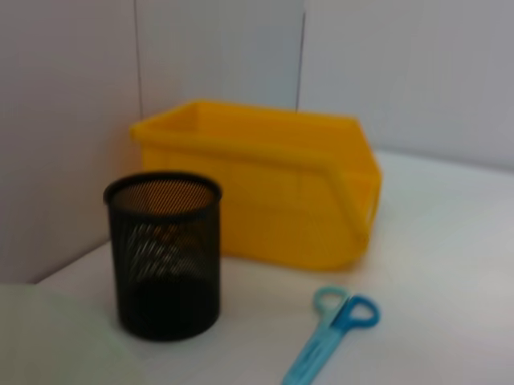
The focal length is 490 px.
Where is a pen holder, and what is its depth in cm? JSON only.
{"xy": [165, 256], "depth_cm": 32.9}
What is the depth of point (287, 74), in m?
0.797
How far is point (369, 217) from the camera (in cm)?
45.9
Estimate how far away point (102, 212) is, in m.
0.475
